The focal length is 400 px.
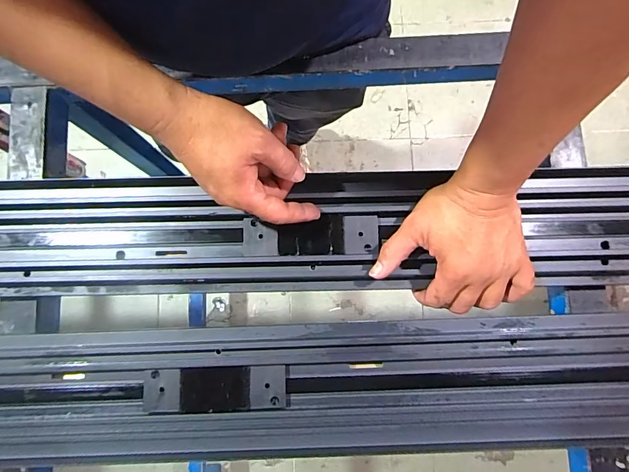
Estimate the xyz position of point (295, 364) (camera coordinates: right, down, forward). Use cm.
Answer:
(-1.9, 12.8, 39.9)

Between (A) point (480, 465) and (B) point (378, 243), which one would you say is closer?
(B) point (378, 243)

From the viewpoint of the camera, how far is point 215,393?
0.39m

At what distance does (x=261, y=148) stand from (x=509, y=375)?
328mm

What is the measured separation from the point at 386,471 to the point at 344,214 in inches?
40.47

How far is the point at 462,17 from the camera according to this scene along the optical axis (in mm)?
1359

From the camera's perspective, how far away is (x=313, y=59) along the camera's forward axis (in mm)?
473

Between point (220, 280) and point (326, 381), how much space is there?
0.492 feet

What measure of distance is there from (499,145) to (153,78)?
267 millimetres

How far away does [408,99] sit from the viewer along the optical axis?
1.31 meters

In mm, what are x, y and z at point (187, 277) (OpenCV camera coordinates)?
(-133, 43, 420)

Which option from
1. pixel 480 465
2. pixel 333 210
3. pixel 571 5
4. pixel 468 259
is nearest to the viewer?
pixel 571 5

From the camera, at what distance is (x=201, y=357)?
40.6cm

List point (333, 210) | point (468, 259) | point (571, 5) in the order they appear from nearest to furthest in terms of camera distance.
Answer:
point (571, 5) < point (468, 259) < point (333, 210)

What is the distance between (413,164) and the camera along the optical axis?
1.28 metres

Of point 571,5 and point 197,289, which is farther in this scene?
point 197,289

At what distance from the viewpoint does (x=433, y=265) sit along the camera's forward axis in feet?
1.31

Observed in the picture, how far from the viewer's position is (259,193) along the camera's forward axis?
0.35 meters

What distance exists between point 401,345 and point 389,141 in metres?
1.00

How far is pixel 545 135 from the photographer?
0.959 feet

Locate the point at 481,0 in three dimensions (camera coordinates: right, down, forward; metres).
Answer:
(0.565, -0.798, 1.360)

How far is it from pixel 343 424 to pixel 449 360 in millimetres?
123

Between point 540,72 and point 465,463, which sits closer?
point 540,72
